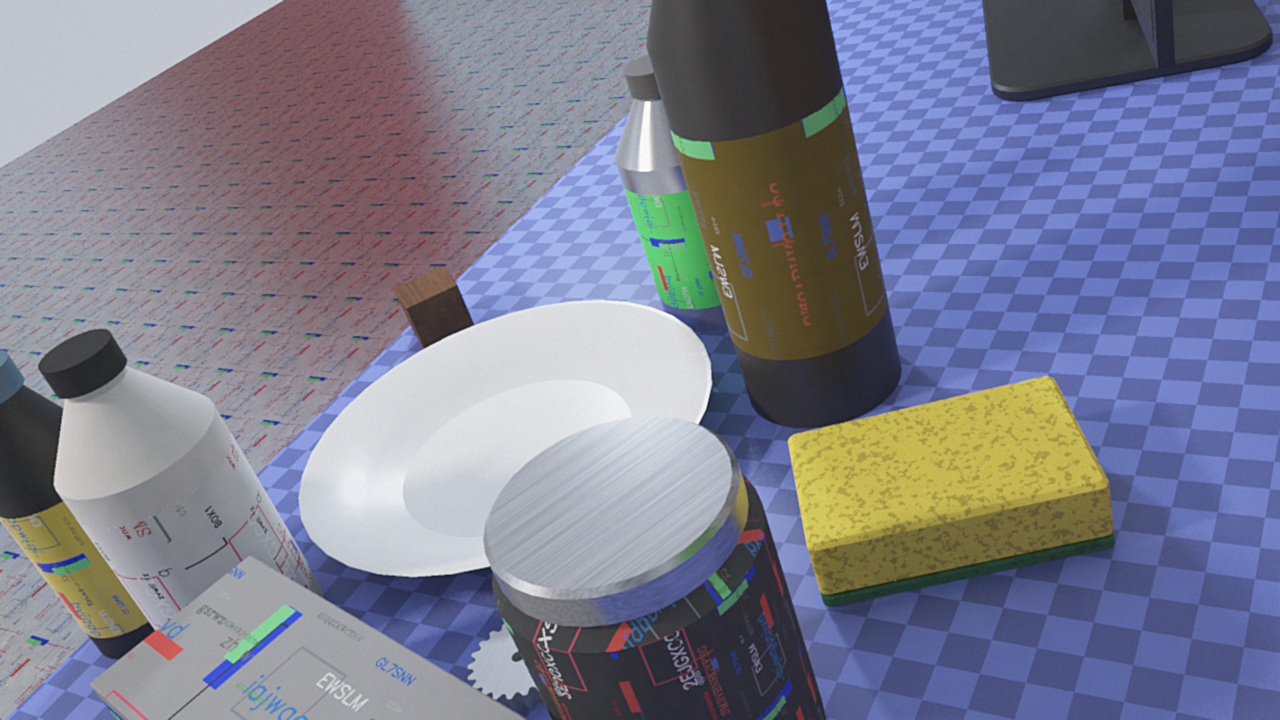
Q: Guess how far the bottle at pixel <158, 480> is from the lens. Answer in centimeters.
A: Roughly 47.6 centimetres
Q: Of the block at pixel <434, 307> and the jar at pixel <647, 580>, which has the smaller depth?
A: The jar
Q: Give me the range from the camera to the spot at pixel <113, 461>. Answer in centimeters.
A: Roughly 47.2 centimetres
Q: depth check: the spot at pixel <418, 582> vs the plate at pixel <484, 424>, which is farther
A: The plate at pixel <484, 424>
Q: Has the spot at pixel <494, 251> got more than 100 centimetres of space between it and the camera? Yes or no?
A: No
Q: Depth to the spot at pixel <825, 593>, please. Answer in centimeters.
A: Roughly 46.1 centimetres
